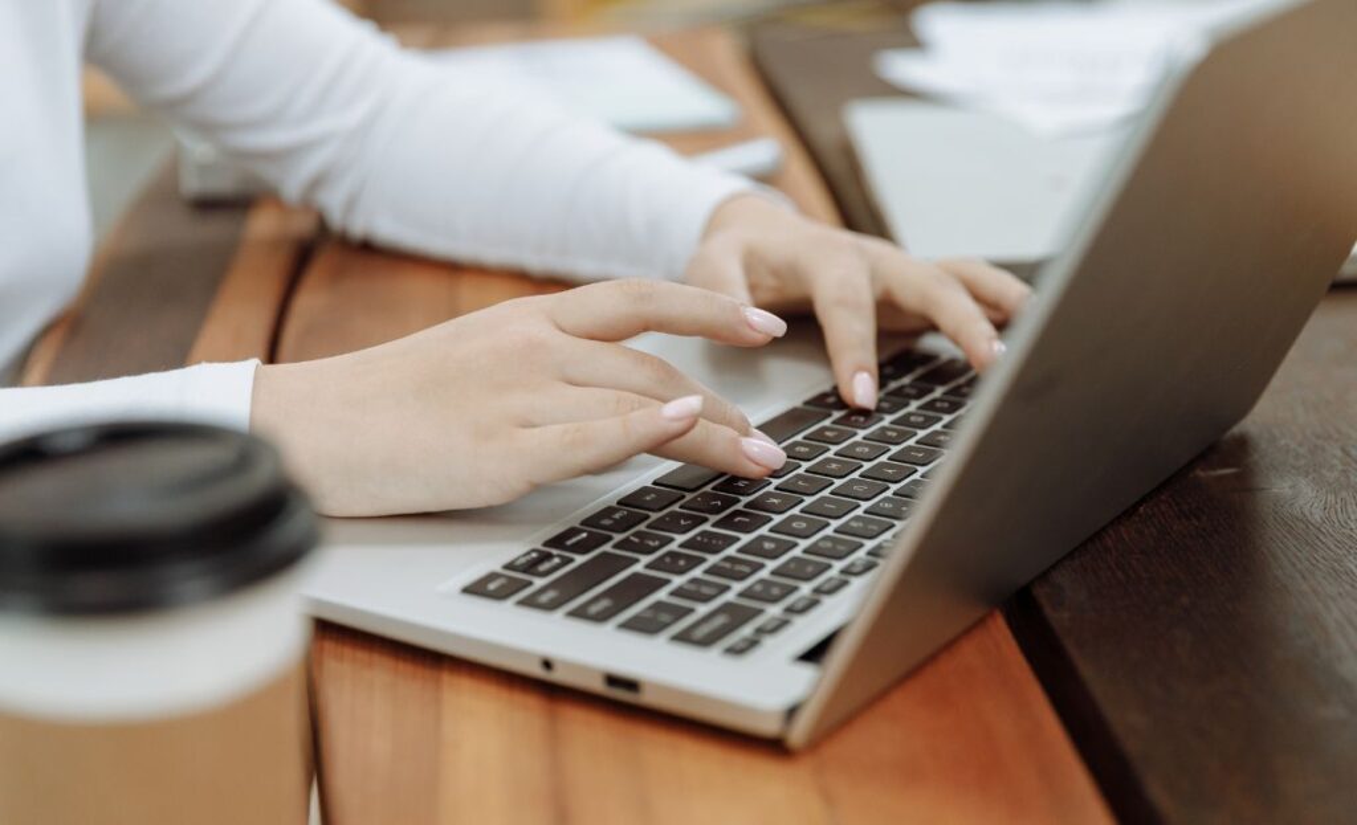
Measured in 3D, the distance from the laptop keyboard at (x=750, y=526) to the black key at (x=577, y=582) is 64 millimeters.
